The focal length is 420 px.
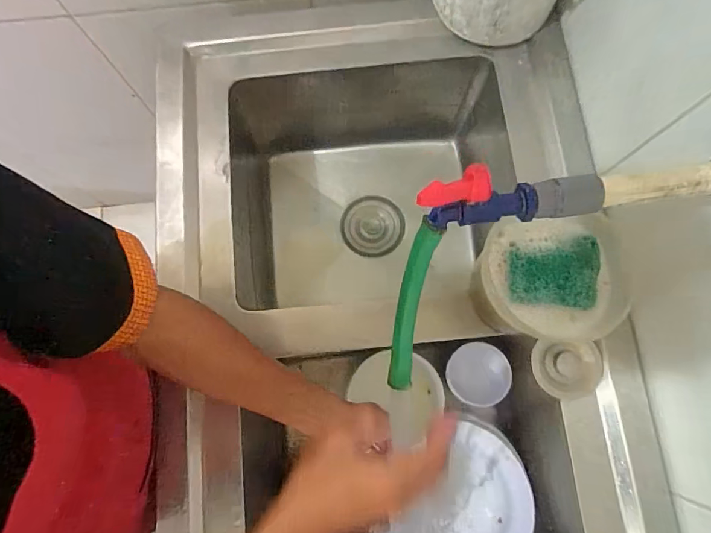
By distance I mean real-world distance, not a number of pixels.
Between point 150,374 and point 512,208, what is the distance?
1.383ft

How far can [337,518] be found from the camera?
0.302 meters

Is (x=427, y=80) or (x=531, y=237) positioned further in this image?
(x=427, y=80)

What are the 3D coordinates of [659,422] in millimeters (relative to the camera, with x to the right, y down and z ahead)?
(360, 185, 491)

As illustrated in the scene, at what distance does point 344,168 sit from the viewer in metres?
0.821

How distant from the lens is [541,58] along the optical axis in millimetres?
615

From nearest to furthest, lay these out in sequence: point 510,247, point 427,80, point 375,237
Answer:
1. point 510,247
2. point 427,80
3. point 375,237

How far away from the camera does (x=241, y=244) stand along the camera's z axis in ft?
2.304

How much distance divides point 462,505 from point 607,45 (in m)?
0.716

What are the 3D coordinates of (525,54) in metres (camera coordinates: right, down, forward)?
(0.254, -0.318, 0.622)

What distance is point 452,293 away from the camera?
27.36 inches

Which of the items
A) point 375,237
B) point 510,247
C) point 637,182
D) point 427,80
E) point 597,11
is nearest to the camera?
point 637,182

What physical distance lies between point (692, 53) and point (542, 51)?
0.183 m

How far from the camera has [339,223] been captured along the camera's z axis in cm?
82.6

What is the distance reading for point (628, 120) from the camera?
1.900 ft

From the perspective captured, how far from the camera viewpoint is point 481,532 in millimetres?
638

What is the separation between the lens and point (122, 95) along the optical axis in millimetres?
884

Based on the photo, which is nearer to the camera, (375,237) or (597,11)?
(597,11)

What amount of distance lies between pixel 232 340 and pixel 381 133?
1.766 feet

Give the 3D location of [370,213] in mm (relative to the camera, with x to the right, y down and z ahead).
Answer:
(29, -105, 820)

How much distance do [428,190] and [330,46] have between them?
17.97 inches

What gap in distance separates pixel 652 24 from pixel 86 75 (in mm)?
978

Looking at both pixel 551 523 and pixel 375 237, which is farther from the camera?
pixel 375 237
